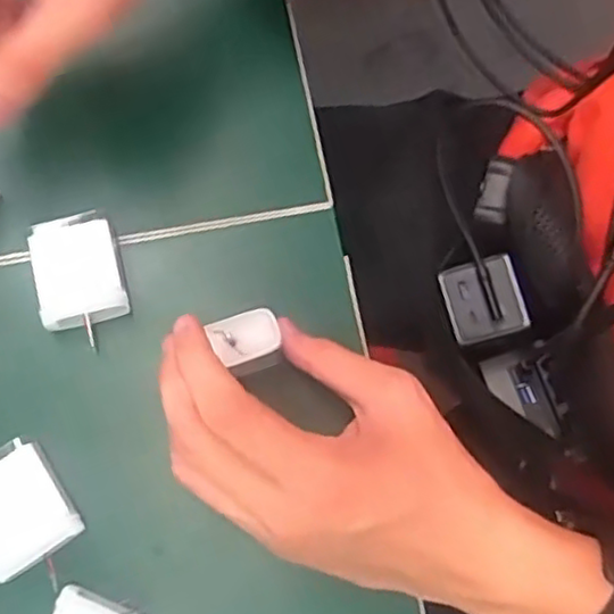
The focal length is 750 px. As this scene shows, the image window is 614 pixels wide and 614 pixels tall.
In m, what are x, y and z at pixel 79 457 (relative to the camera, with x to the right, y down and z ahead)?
(-0.108, 0.071, 0.347)

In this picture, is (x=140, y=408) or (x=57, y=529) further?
(x=140, y=408)

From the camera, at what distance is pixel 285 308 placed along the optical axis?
0.378m

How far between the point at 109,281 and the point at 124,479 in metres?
0.094

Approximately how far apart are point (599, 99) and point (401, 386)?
0.859 feet

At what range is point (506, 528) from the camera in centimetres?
31.1

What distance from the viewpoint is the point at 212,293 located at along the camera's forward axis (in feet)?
1.238

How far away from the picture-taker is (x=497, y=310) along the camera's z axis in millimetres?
462

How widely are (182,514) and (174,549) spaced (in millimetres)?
16

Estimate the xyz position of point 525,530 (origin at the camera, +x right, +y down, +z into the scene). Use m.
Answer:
(0.088, 0.090, 0.312)

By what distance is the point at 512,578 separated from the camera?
12.11 inches

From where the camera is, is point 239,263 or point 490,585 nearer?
point 490,585

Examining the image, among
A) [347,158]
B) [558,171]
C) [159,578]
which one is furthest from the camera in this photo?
[347,158]

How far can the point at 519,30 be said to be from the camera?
535 mm

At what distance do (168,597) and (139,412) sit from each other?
86mm

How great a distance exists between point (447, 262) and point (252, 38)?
19.2 centimetres

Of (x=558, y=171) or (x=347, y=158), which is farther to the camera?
(x=347, y=158)

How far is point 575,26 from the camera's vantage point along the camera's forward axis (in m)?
0.528

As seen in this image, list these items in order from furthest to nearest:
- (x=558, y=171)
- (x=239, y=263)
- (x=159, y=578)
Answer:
(x=558, y=171) > (x=239, y=263) > (x=159, y=578)

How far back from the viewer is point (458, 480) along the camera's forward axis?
30.9 centimetres

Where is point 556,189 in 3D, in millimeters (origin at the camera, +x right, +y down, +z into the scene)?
(143, -68, 442)

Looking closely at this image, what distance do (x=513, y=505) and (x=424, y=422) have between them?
0.163ft

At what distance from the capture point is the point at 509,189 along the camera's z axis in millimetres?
452
